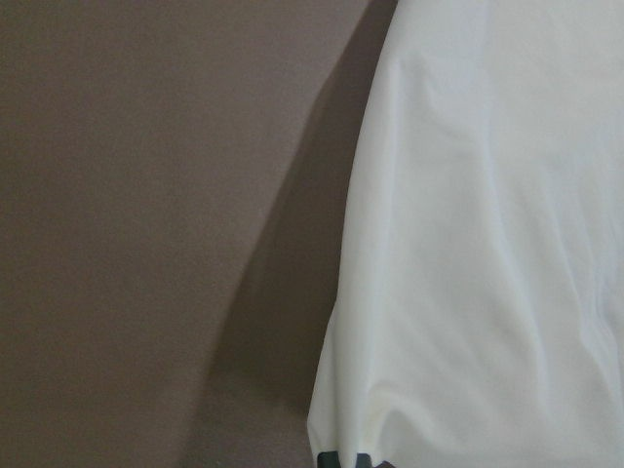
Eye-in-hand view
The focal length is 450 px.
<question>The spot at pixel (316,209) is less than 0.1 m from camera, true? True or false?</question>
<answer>false</answer>
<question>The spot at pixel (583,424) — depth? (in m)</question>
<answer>0.271 m</answer>
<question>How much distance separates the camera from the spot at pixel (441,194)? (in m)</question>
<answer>0.222 m</answer>
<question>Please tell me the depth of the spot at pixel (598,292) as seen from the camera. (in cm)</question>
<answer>28.7 cm</answer>
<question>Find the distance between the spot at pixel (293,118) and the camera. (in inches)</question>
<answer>7.6 in</answer>
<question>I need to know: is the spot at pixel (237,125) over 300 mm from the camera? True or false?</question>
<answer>false</answer>
